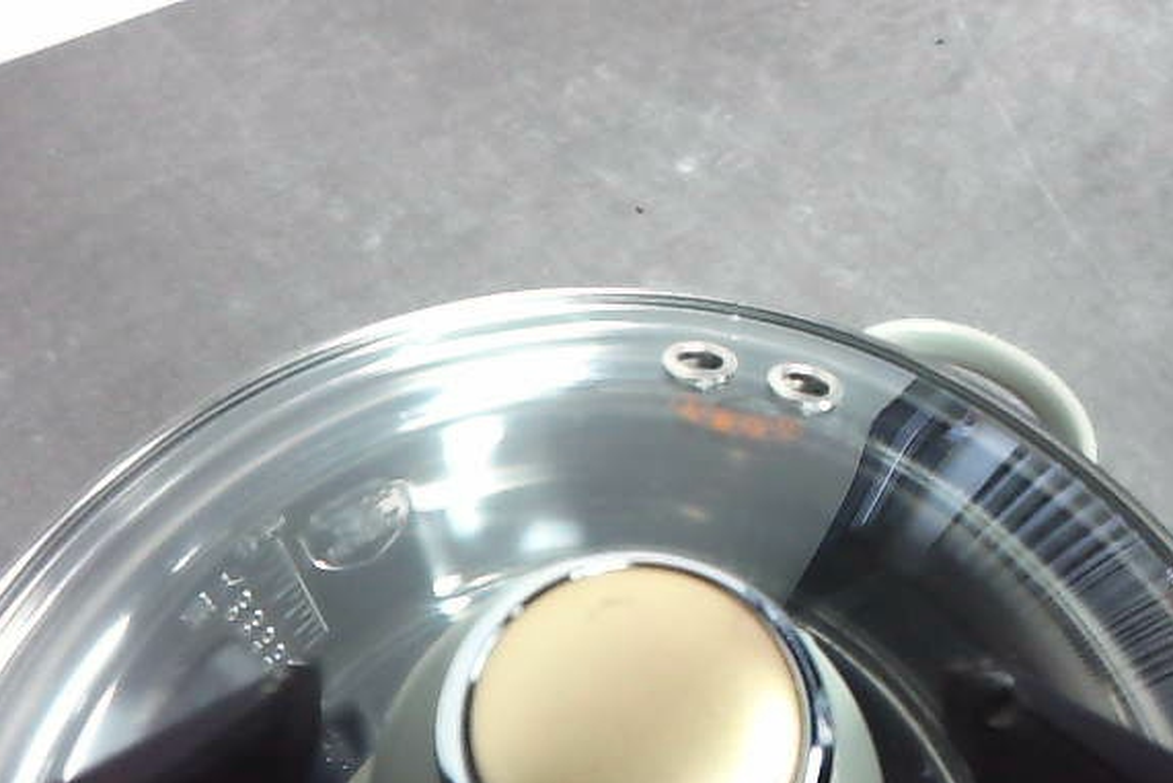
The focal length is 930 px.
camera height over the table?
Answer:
30.0 cm
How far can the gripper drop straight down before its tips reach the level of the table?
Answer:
17.5 cm
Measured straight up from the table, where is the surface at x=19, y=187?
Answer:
0.0 cm
